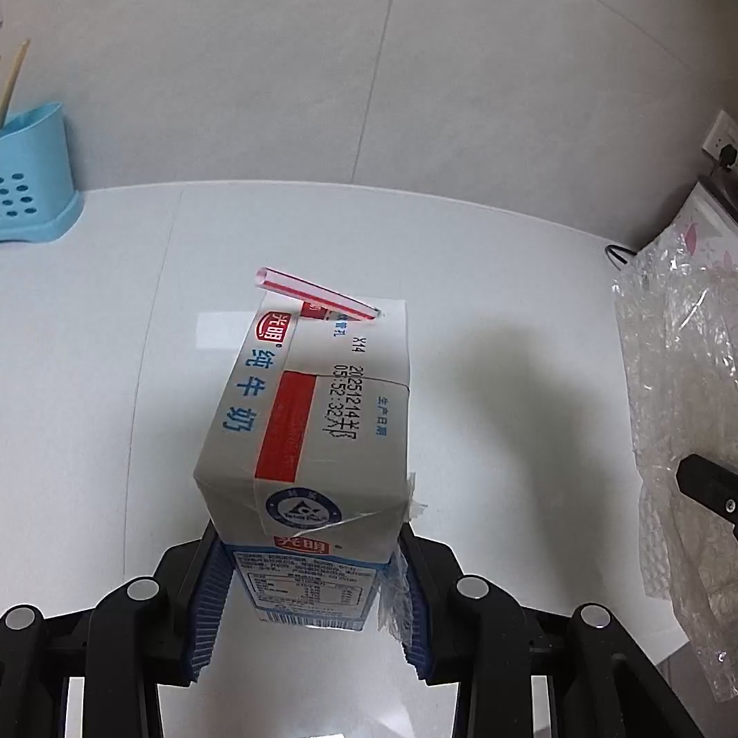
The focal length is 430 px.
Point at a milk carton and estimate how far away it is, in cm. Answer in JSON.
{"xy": [300, 472], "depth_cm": 7.6}
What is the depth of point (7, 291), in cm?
31.7
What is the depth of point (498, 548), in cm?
25.0
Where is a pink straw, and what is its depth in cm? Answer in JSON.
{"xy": [269, 280], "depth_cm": 10.2}
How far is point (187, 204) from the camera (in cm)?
39.7
